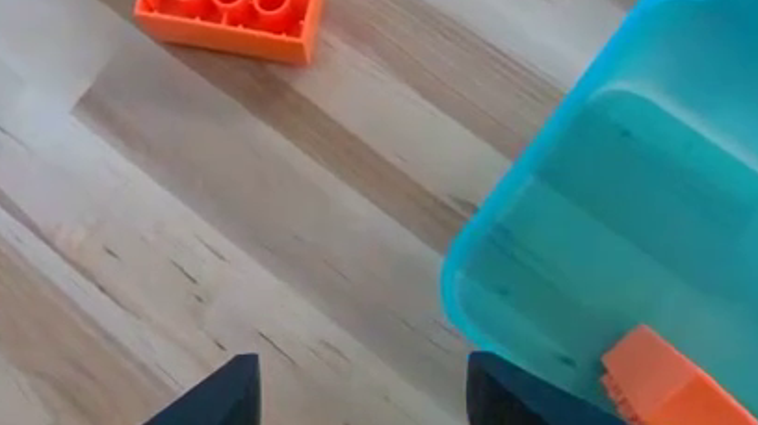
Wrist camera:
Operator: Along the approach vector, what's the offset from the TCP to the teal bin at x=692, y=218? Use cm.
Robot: 11.6
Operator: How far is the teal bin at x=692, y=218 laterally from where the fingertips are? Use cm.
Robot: right 12.7
